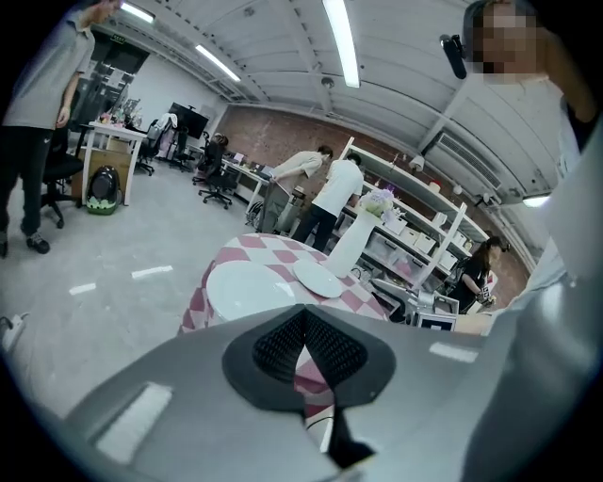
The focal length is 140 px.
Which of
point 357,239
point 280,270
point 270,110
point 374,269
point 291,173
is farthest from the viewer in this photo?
point 270,110

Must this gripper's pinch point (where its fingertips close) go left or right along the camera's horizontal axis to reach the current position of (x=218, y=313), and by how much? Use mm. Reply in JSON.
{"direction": "left", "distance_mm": 118}

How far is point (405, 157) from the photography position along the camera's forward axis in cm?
175.3

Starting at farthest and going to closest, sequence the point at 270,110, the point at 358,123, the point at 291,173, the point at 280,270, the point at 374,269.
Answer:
the point at 270,110 > the point at 358,123 > the point at 374,269 > the point at 291,173 > the point at 280,270

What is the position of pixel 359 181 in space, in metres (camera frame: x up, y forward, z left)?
(0.652, 1.498, -0.640)

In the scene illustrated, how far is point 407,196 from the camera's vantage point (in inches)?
82.41

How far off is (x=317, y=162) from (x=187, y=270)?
1.679 metres

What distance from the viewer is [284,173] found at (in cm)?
154.2

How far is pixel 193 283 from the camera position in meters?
0.798

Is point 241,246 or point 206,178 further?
point 206,178

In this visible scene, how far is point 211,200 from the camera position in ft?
7.396

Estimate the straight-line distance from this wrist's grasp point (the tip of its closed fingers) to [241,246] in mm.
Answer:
289

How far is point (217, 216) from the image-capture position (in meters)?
1.846

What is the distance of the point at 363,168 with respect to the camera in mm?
1959

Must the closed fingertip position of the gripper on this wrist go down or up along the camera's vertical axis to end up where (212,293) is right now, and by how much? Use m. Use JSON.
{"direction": "down", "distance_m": 0.024}

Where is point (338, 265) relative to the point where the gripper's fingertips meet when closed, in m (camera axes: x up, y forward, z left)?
(-0.034, 0.342, -0.108)

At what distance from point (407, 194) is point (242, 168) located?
3279mm

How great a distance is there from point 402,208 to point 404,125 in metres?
1.610

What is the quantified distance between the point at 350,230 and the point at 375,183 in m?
2.223

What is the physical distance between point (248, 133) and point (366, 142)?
2973 mm

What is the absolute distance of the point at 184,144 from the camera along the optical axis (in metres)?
2.500

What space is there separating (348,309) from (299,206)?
2388mm

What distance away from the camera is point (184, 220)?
4.338 ft

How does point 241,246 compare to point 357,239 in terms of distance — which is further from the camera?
point 357,239

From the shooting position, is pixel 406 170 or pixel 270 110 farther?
pixel 270 110

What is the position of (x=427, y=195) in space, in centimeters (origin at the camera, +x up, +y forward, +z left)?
(65.0, 170.1, -187.4)

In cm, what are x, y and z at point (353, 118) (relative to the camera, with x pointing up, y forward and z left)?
(252.6, 236.4, -105.8)
